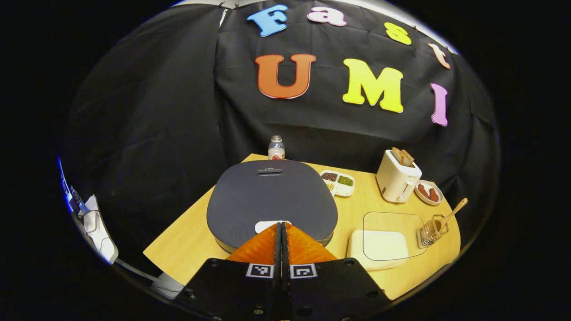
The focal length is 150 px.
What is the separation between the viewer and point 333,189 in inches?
20.78

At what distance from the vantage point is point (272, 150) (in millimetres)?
528

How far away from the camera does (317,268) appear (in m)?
0.058

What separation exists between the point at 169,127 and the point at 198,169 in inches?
13.26

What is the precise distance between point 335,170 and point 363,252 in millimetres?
486

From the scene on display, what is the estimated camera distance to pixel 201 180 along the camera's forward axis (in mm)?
805

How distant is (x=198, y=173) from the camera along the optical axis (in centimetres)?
77.3

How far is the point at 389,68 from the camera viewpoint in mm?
480

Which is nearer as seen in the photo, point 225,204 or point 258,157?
point 225,204

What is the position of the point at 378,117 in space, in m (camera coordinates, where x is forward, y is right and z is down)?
(0.627, 0.486, -0.253)

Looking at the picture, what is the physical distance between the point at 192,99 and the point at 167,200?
654 millimetres

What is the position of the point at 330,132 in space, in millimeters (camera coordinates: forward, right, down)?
(722, 233, -163)

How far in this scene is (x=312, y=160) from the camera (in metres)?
0.816

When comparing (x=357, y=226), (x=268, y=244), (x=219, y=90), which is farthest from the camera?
(x=219, y=90)

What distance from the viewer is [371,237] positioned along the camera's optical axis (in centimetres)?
26.8

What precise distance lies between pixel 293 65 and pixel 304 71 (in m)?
0.070

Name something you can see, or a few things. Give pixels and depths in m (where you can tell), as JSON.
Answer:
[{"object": "white toaster", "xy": [397, 176], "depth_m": 0.400}, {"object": "plate", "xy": [428, 192]}, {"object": "small bottle", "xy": [276, 148], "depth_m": 0.526}, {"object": "divided dish", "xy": [339, 181], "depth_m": 0.571}, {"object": "chopstick holder", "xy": [431, 230]}, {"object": "rice cooker", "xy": [271, 196], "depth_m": 0.210}]

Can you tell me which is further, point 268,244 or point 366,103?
point 366,103
